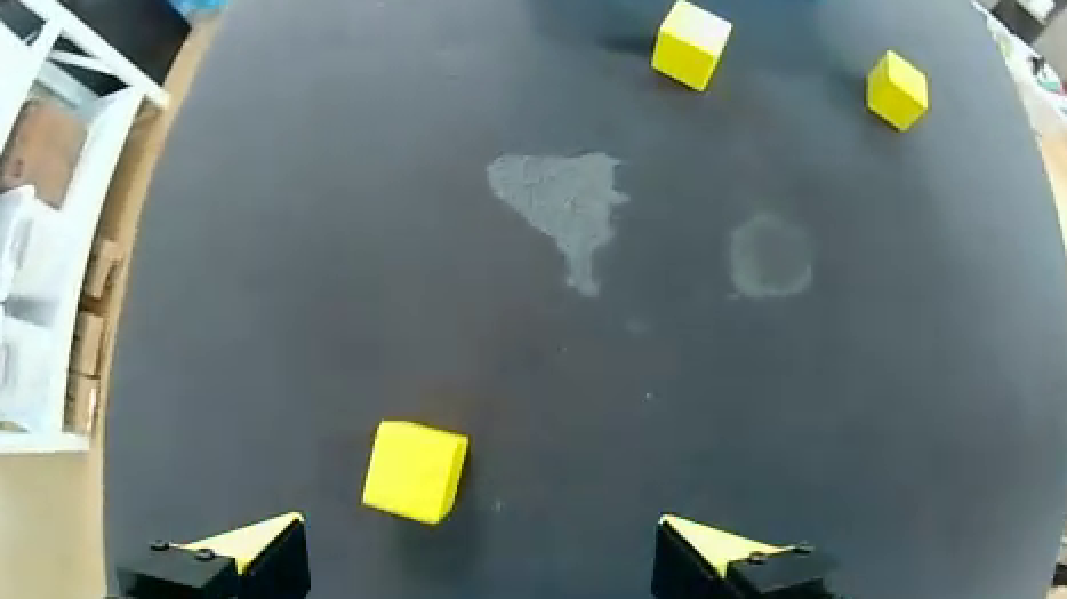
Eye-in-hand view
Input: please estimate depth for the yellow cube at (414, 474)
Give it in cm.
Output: Depth: 16.9 cm.
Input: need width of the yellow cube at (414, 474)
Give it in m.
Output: About 0.033 m.
